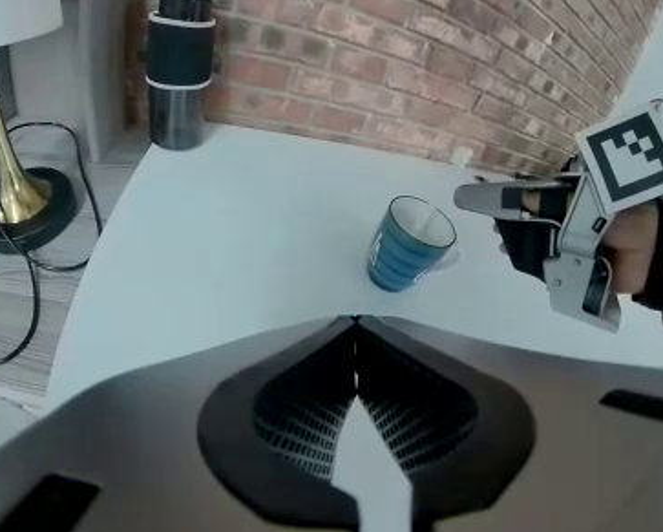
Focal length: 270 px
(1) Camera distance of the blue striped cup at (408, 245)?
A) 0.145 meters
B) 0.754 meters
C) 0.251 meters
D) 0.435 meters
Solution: C
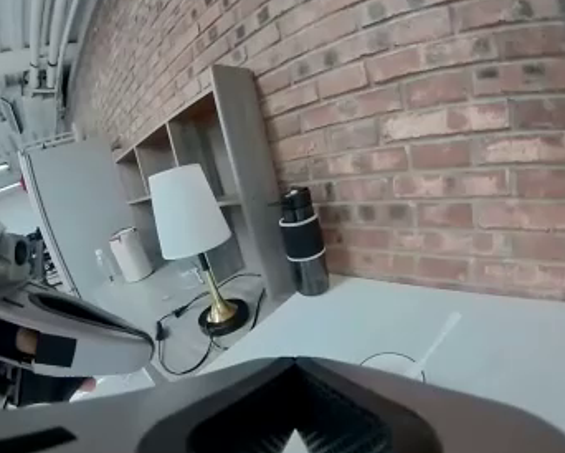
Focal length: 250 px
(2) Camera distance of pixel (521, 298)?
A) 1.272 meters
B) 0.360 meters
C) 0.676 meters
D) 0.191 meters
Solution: B
